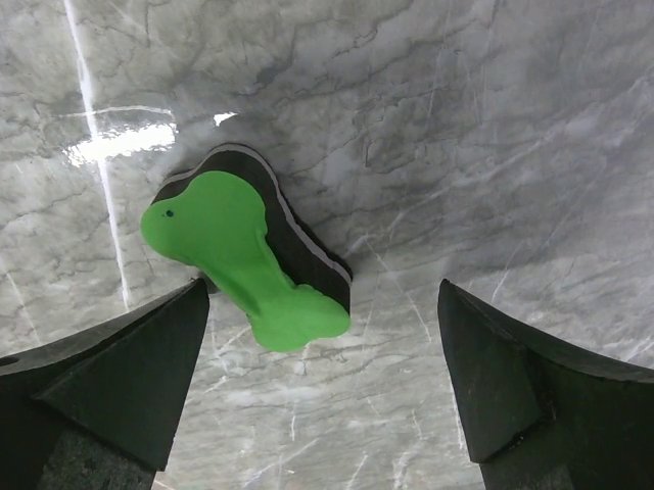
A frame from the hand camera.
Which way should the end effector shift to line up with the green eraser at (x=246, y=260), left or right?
left

